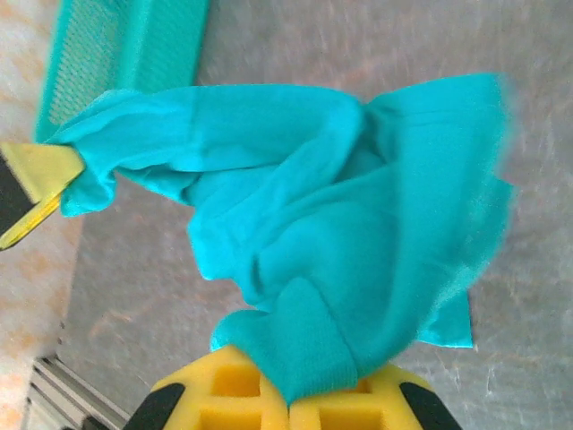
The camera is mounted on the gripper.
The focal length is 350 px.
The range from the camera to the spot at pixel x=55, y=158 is 20.1 cm.
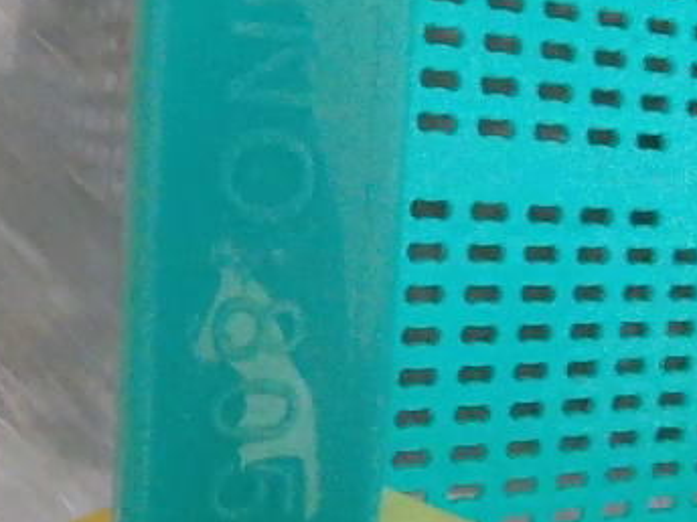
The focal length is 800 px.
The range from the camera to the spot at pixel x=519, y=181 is 18.3 cm.
